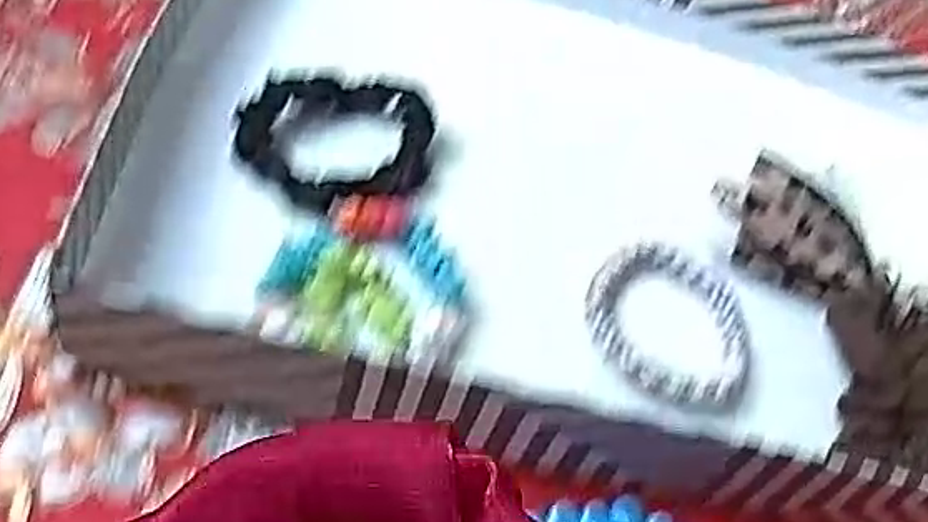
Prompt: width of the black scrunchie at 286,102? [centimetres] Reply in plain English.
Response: Around 6.3 centimeters, I'd say.

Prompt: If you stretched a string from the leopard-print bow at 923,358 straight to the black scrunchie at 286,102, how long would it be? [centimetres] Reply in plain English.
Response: My estimate is 22.5 centimeters.

